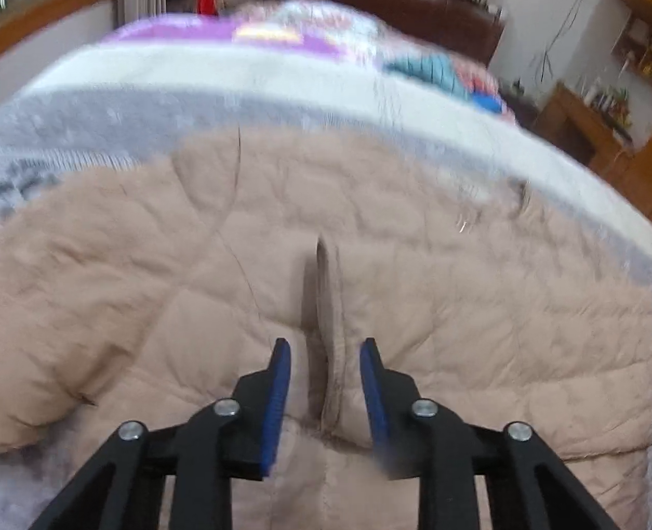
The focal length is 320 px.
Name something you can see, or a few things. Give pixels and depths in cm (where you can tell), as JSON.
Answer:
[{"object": "beige quilted jacket", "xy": [427, 294], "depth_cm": 20.8}, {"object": "grey bedspread", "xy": [63, 121]}]

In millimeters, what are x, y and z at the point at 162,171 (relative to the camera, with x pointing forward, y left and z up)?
(219, 128, 74)

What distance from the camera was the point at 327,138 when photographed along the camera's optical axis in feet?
0.910

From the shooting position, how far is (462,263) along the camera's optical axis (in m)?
0.230

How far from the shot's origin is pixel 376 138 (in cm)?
30.3

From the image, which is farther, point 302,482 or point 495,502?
point 302,482

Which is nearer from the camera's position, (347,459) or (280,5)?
(347,459)

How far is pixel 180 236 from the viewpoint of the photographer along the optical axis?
0.609ft

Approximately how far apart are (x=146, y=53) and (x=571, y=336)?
2.329ft

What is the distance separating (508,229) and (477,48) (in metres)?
2.460

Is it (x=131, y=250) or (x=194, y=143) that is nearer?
(x=131, y=250)

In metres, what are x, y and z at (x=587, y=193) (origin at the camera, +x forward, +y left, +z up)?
(0.432, -0.482, 0.135)

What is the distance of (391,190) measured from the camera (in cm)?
25.2

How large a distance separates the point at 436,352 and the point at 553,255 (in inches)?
7.54

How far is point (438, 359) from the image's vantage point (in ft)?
0.602

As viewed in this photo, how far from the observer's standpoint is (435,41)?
1870 millimetres

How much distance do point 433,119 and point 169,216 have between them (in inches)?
14.49

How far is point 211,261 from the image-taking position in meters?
0.182
